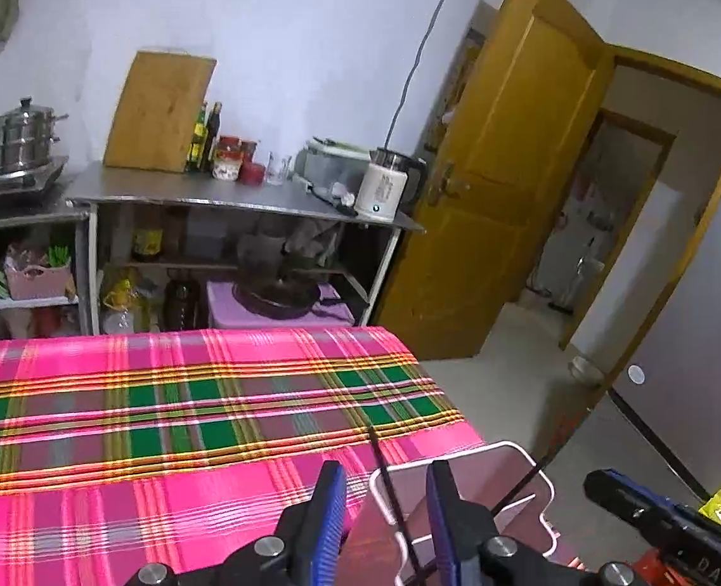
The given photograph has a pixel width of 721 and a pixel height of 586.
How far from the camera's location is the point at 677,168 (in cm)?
202.7

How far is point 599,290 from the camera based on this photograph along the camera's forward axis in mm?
2638

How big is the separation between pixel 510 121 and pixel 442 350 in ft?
3.998

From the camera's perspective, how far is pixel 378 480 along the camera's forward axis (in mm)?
225

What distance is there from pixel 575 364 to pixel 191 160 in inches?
105.68

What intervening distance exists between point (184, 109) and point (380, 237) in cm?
91.2

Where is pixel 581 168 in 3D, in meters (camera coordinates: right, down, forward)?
(1.939, -1.232, 3.019)

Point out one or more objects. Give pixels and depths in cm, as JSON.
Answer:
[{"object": "wooden door", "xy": [501, 169], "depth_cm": 155.5}, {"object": "plaid tablecloth", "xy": [140, 434], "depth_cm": 33.8}, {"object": "pale pink utensil holder", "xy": [376, 585], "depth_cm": 20.3}]

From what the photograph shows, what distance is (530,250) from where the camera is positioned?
1.955 meters

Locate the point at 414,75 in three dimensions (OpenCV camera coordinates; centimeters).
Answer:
(21.5, -99.3, 154.5)

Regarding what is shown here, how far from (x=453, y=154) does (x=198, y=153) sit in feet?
3.106

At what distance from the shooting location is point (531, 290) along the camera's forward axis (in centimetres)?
349.5

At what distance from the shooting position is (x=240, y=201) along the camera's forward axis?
3.624 feet

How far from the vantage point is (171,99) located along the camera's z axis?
3.777 ft

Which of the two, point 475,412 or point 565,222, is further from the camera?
point 565,222

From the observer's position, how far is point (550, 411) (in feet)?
6.418

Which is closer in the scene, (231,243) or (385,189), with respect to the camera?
(385,189)

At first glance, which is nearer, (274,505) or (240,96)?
(274,505)
